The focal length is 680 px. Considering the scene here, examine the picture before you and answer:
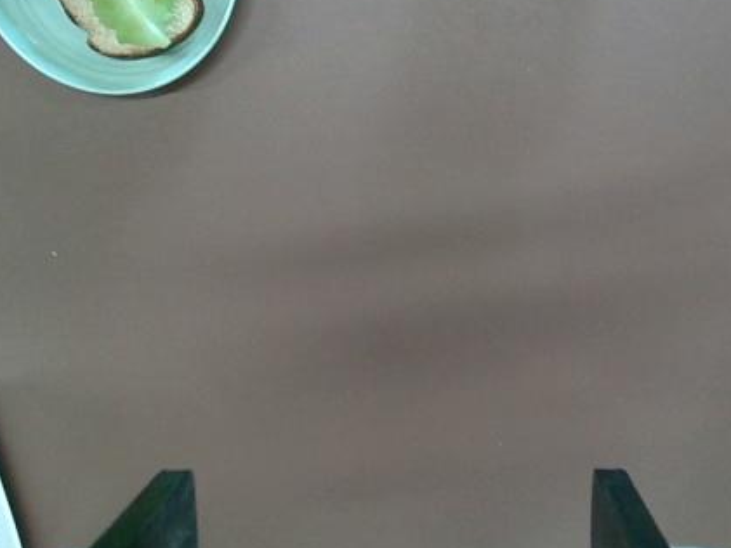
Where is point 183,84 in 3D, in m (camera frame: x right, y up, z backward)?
(-0.142, 0.149, -0.535)

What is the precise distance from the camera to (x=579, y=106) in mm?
502

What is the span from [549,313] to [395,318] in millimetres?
128

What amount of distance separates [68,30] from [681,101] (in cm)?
47.5

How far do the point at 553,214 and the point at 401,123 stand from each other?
0.14 metres

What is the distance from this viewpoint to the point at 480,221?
21.06 inches

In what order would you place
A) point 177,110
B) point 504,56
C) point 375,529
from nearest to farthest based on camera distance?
point 504,56 → point 177,110 → point 375,529

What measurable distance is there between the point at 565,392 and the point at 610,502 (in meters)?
0.46

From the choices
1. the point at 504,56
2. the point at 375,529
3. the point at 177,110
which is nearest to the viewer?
the point at 504,56

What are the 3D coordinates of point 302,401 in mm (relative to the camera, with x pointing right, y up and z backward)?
(-52, -109, -597)

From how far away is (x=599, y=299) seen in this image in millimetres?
541

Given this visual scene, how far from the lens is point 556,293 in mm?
544

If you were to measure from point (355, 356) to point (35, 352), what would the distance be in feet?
0.91

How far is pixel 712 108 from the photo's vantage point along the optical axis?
490mm

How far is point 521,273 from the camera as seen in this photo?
543 mm

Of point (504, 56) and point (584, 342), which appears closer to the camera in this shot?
point (504, 56)

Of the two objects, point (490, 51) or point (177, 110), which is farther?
point (177, 110)

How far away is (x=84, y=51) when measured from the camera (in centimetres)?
52.9

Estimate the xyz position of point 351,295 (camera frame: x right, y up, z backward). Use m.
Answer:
(-0.010, -0.017, -0.565)

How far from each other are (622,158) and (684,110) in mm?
60

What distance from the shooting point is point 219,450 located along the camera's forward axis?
61.9 centimetres

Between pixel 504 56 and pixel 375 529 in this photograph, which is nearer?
pixel 504 56

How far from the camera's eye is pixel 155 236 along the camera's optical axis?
572 millimetres
